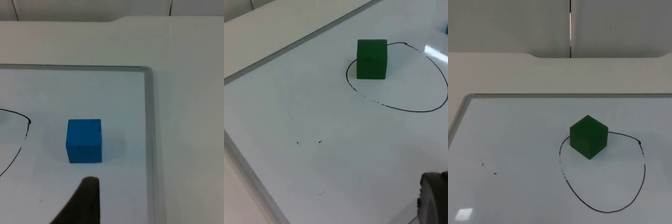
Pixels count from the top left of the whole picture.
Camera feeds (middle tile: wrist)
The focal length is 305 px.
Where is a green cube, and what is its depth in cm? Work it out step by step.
Location: (371, 59)
Edge pixels: (371, 39), (371, 79)
Apparent span = 79 - 39 = 40 px
Physical span ~ 6.8 cm
Depth = focal length * physical span / apparent span = 305 * 6.8 / 40 = 51.9 cm
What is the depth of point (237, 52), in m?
0.621
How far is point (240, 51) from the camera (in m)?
0.622
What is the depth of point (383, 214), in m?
0.382
